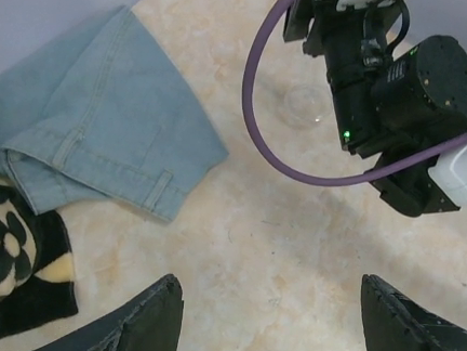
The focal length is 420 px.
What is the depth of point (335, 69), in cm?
36.9
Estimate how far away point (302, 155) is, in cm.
57.6
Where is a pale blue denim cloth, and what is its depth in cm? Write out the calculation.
Pixel: (94, 119)
Edges: (21, 189), (186, 82)
Apparent span = sqrt((186 - 21)^2 + (189 - 82)^2) = 197 px
True span ≈ 24.7 cm
Distance = focal length * true span / apparent span = 420 * 24.7 / 197 = 52.7 cm
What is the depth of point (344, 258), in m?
0.536
